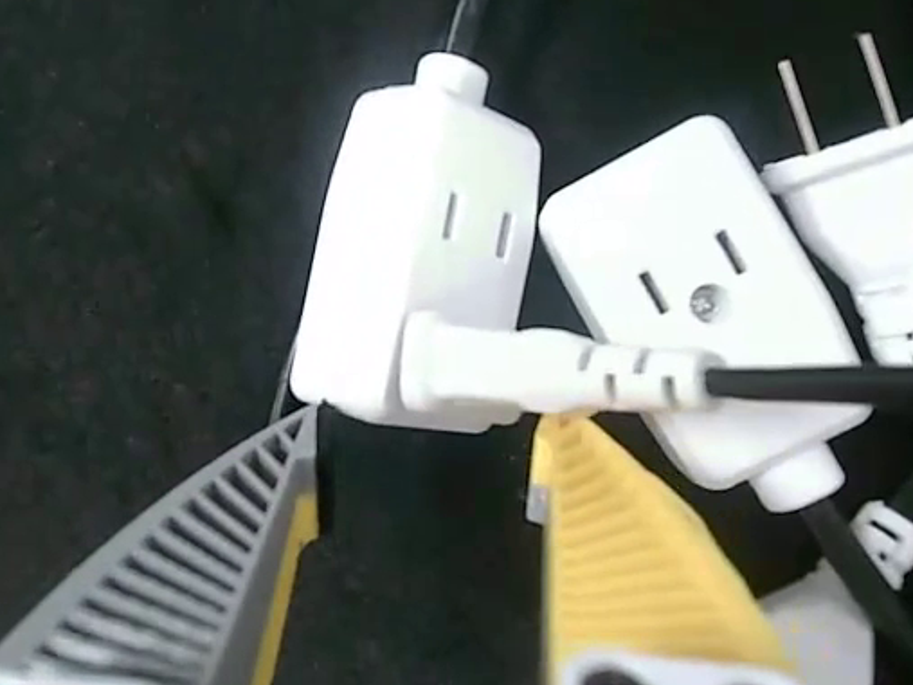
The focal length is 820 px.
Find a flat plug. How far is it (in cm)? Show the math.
Pixel: (533, 366)
Opposite edges: (400, 361), (708, 369)
Span in pixels = sqrt((708 - 400)^2 + (369 - 361)^2) = 308 px
Real span ≈ 4.1 cm
Depth = focal length * real span / span in pixels = 820 * 4.1 / 308 = 10.9 cm
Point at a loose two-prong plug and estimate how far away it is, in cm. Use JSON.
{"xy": [867, 215], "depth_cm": 12.6}
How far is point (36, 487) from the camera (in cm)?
15.4
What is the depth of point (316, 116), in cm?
15.0
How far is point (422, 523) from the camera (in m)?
0.142
